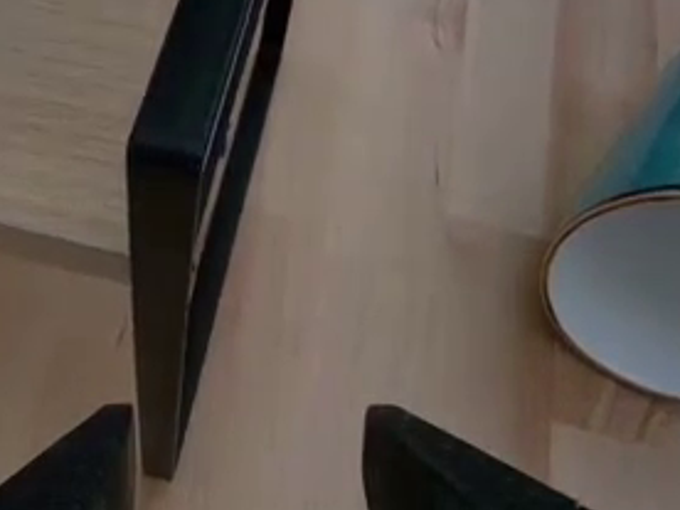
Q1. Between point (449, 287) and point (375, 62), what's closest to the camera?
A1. Point (449, 287).

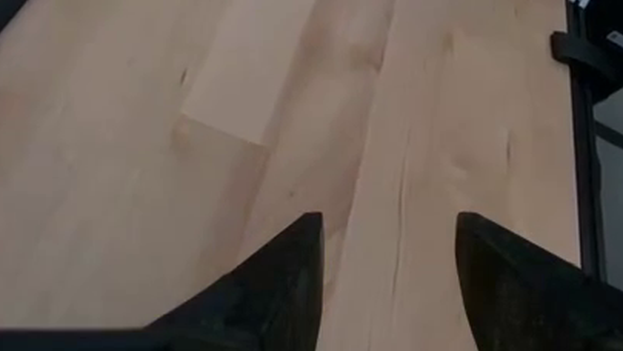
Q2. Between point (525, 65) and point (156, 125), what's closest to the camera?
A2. Point (156, 125).

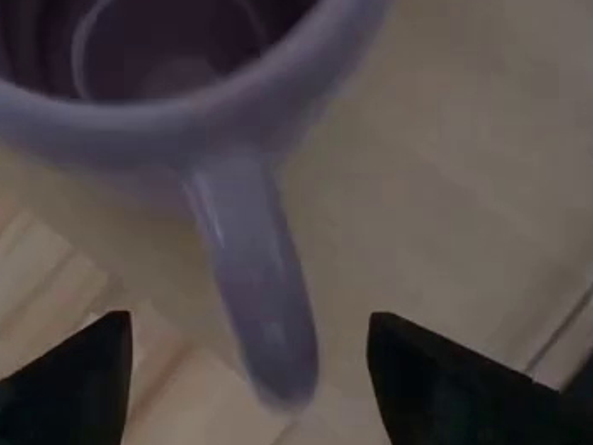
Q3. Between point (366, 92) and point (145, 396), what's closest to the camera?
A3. Point (366, 92).

